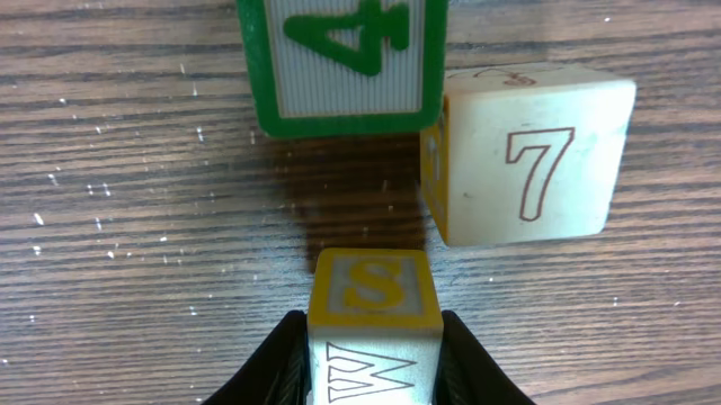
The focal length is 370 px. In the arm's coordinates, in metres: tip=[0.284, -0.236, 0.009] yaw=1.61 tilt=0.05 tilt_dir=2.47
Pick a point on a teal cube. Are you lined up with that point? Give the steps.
Teal cube: at (344, 55)
Going straight down, the gripper lands at: (358, 332)
Offset right in the picture ~ -0.002 m
Offset up in the picture ~ 0.068 m
Picture right, in the arm's axes = (cos(yaw), sin(yaw)) = (cos(1.61), sin(1.61)) = (-0.039, 0.999)
Picture up, in the arm's axes = (-sin(yaw), cos(yaw)) = (-0.999, -0.039)
Move = offset right * picture right + offset up * picture up = -0.002 * (-0.039, 0.999) + 0.068 * (-0.999, -0.039) = (-0.068, -0.005) m
Target = tip + move = (0.284, -0.236) + (-0.068, -0.005) = (0.216, -0.241) m
Length of the move = sqrt((-0.068)**2 + (-0.005)**2) = 0.068 m
Lined up (within 0.02 m)? 0.068 >= 0.02, so no
